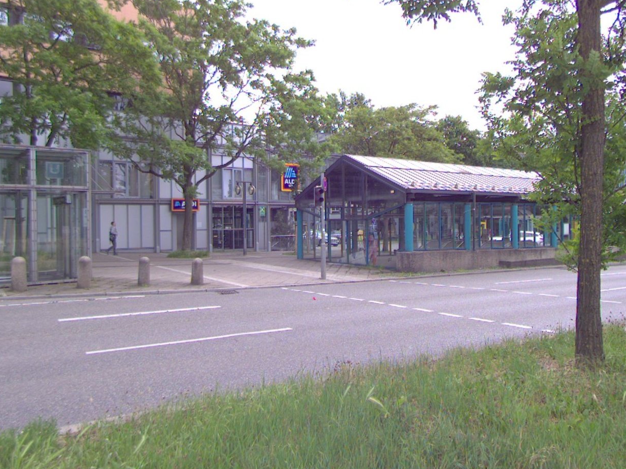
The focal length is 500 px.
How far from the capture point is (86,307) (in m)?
9.96

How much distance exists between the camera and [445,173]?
73.4 feet

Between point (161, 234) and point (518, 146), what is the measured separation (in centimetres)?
2732

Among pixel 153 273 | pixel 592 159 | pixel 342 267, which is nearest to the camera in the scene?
pixel 592 159

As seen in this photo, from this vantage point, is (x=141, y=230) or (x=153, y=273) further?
(x=141, y=230)

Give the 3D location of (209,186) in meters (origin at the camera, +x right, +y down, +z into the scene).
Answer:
(-6.46, -2.85, 31.35)

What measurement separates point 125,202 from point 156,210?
1.77 meters

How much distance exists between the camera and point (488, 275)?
53.7 ft

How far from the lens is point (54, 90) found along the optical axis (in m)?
15.3

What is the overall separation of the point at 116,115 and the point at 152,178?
12.6 ft

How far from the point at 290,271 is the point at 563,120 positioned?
534 inches

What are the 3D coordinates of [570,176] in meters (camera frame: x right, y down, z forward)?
(2.32, -0.50, 4.53)

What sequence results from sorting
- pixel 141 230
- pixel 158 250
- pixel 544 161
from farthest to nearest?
pixel 141 230 > pixel 158 250 > pixel 544 161

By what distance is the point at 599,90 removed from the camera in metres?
4.48

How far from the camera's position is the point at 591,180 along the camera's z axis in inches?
169

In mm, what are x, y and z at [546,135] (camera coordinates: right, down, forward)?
(2371, -970, 5100)

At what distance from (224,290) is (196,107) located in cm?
1328

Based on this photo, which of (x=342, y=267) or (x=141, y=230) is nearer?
(x=342, y=267)

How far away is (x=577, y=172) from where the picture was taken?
4.34m

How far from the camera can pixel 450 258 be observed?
65.4 feet

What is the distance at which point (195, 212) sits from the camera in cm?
3105

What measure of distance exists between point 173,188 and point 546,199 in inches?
1083

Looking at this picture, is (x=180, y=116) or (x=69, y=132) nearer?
(x=69, y=132)
